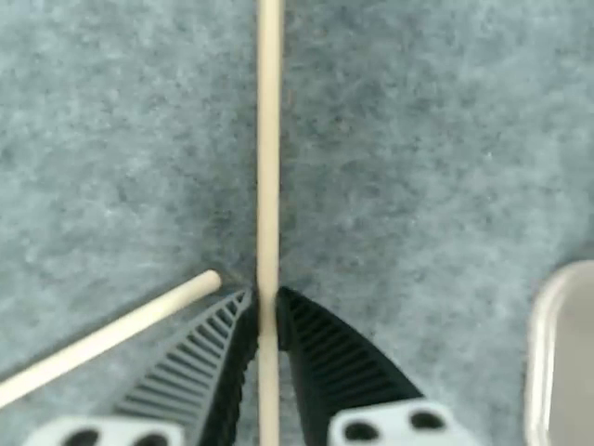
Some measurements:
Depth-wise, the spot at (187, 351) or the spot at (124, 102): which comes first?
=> The spot at (187, 351).
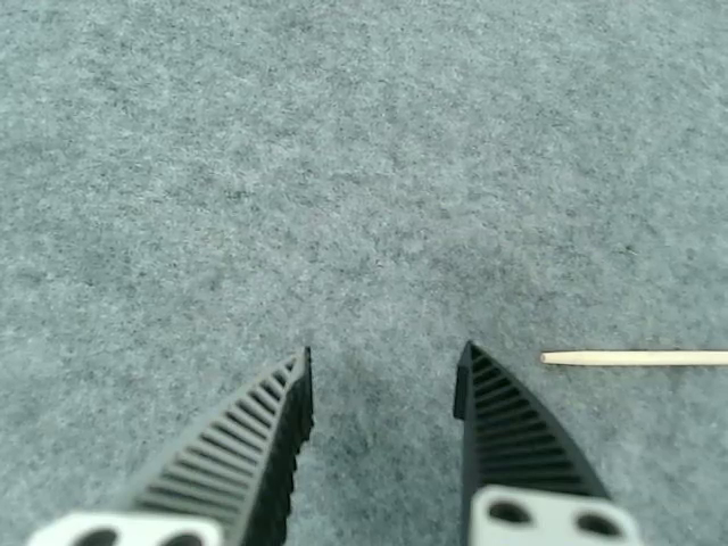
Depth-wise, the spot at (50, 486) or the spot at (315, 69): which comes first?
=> The spot at (50, 486).
